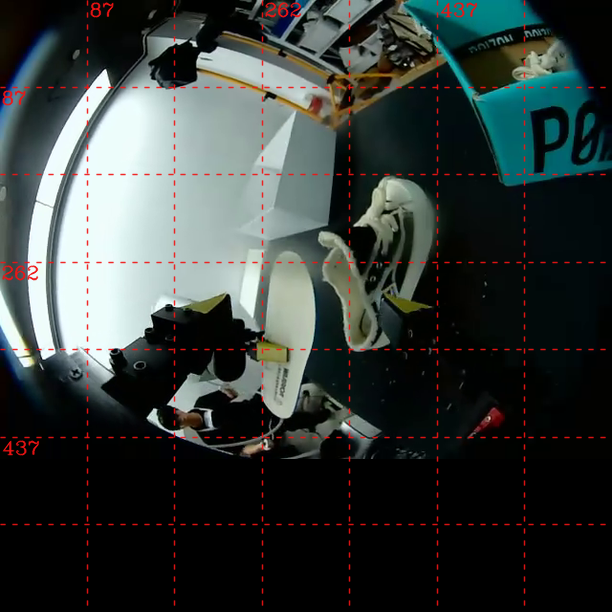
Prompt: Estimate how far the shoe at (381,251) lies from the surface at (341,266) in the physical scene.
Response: 7.1cm

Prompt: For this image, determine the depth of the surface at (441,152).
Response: 24.9cm

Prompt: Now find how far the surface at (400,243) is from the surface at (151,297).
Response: 167.2cm

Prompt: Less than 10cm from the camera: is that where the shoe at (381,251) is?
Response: no

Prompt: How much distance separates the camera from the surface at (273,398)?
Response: 20.0cm

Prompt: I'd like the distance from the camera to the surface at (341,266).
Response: 27.8cm

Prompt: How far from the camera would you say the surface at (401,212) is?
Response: 24.0cm

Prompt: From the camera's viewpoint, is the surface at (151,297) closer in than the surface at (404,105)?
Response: no

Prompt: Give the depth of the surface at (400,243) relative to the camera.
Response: 23.2cm

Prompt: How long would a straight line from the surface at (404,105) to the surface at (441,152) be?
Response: 16.1cm

